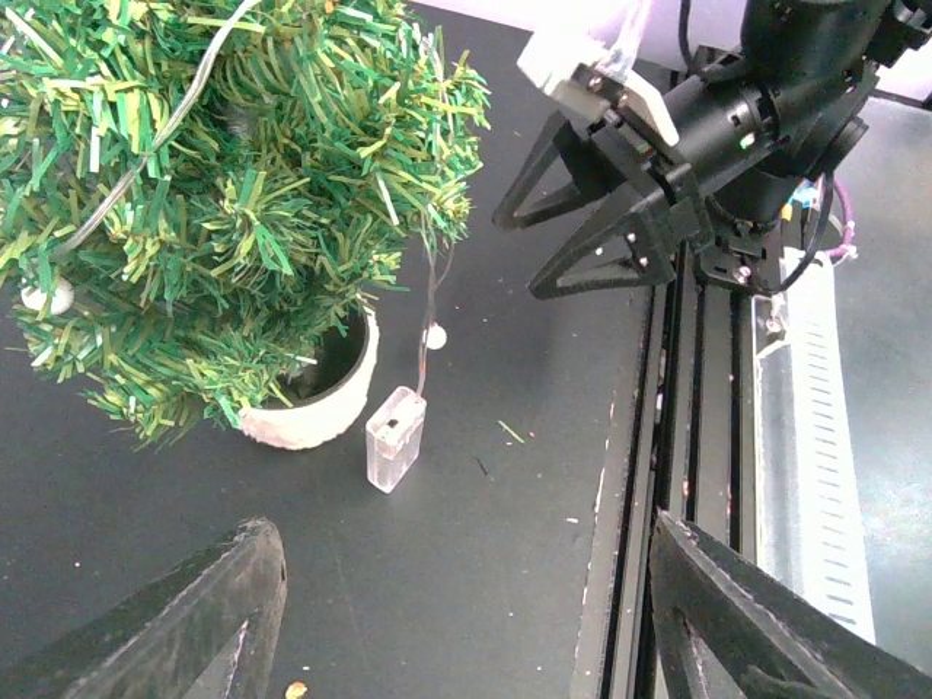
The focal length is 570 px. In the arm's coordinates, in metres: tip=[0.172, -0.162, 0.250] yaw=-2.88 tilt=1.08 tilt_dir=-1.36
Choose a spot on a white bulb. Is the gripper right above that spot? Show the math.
White bulb: at (34, 297)
Spot straight below the gripper: (429, 695)
Gap right in the image: about -0.138 m
Gap up in the image: about 0.090 m
Image right, in the arm's axes = (cos(yaw), sin(yaw)) = (cos(-2.88), sin(-2.88)) = (-0.966, -0.259)
Image up, in the arm's axes = (-sin(yaw), cos(yaw)) = (0.259, -0.966)
Move = gap right * image right + gap up * image up = -0.138 * (-0.966, -0.259) + 0.090 * (0.259, -0.966) = (0.157, -0.051) m
Goal = tip + move = (0.172, -0.162) + (0.157, -0.051) = (0.329, -0.213) m
Length of the move = sqrt(0.157^2 + (-0.051)^2) = 0.165 m
Lined up (within 0.02 m)? 0.165 >= 0.02, so no
